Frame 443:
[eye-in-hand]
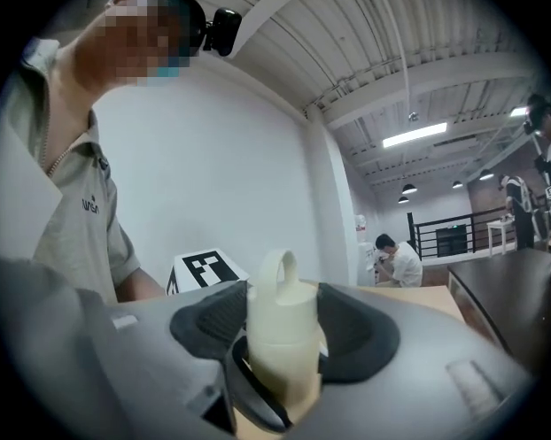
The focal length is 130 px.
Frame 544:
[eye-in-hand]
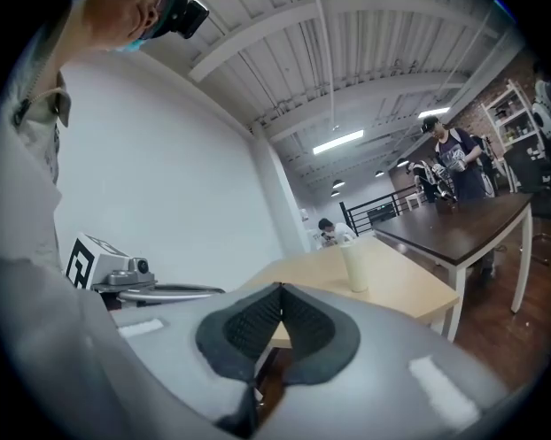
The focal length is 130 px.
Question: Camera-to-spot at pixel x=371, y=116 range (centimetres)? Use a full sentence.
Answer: The z-distance from the camera to the spot at pixel x=371, y=116 is 226.0 centimetres.

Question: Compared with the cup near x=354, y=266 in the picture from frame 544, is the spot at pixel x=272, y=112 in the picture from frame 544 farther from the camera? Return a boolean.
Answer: true

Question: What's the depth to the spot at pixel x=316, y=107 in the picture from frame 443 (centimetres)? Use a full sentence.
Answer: From where the picture was taken, the spot at pixel x=316, y=107 in the picture from frame 443 is about 150.4 centimetres away.

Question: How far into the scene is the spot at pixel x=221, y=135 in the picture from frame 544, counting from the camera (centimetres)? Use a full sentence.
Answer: The estimated depth of the spot at pixel x=221, y=135 in the picture from frame 544 from the camera is 129.7 centimetres.

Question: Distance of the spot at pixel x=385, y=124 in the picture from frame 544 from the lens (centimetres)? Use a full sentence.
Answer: Along the camera's viewing axis, the spot at pixel x=385, y=124 in the picture from frame 544 is 253.6 centimetres out.

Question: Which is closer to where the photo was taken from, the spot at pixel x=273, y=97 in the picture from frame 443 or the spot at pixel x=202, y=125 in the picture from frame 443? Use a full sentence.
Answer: Weighing the spot at pixel x=273, y=97 in the picture from frame 443 against the spot at pixel x=202, y=125 in the picture from frame 443 for camera distance, the nearer is the spot at pixel x=202, y=125 in the picture from frame 443.

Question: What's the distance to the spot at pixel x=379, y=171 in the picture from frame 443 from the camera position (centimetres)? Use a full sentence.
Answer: The spot at pixel x=379, y=171 in the picture from frame 443 appears at a camera distance of 343.4 centimetres.

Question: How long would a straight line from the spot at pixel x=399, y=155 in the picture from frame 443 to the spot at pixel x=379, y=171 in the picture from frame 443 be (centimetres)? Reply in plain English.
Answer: Straight-line distance, the spot at pixel x=399, y=155 in the picture from frame 443 to the spot at pixel x=379, y=171 in the picture from frame 443: 97.1 centimetres.

